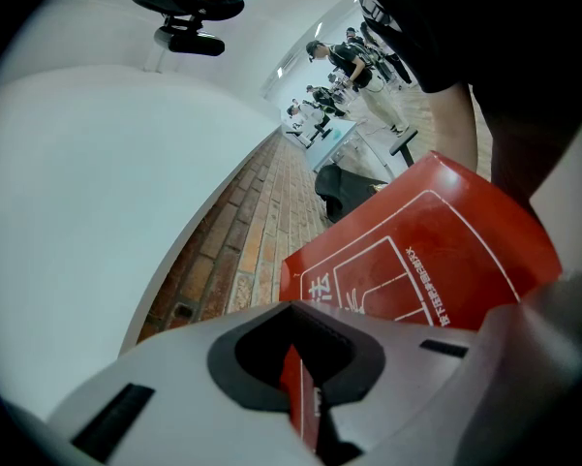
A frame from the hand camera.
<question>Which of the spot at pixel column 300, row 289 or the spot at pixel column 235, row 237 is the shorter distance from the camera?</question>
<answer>the spot at pixel column 300, row 289</answer>
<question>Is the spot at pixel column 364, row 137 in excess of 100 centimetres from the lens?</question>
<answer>yes</answer>
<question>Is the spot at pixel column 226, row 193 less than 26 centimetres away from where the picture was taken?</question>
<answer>no</answer>
